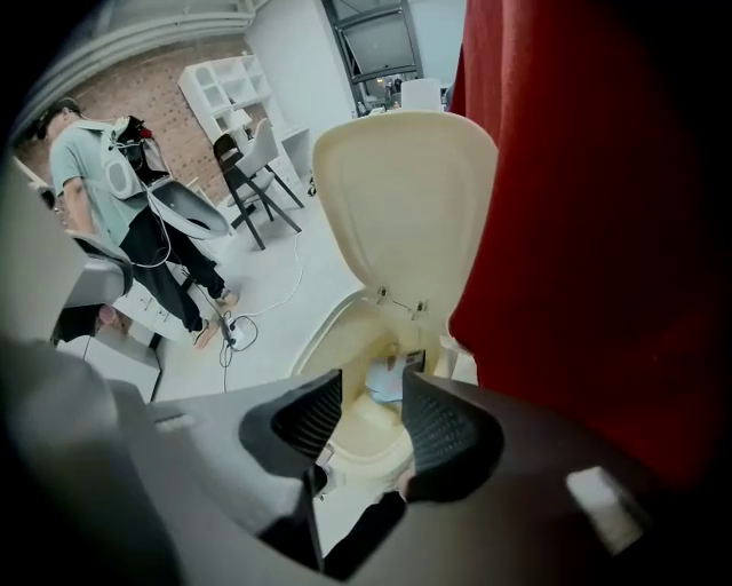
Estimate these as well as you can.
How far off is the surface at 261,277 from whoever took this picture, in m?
1.053 meters, roughly.
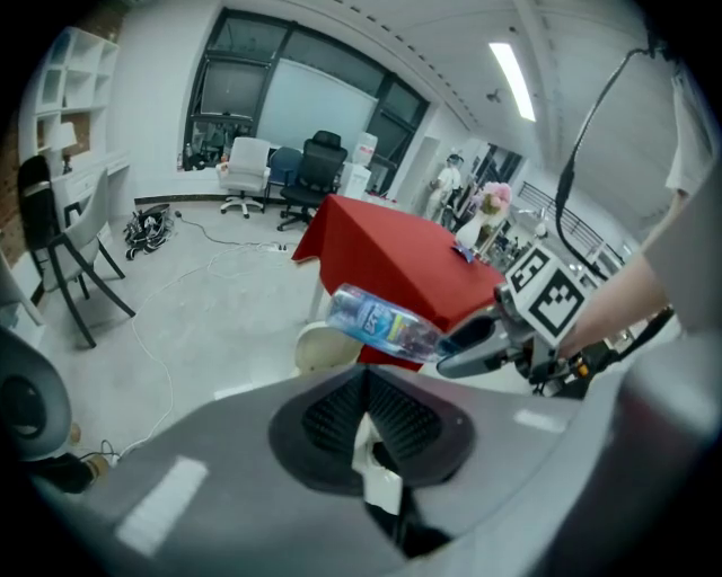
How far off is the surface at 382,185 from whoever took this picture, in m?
3.388 meters, roughly.
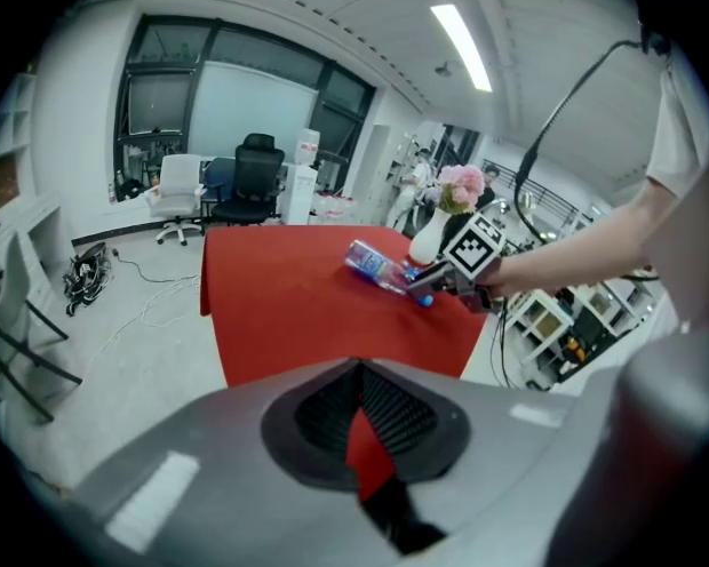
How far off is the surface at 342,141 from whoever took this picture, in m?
2.528 meters, roughly.
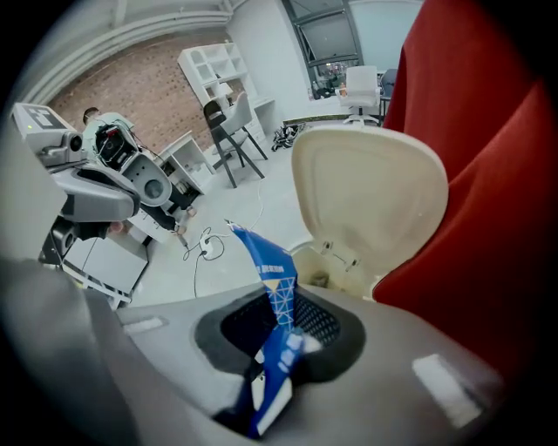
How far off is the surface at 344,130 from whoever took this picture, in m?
0.091 meters, roughly.
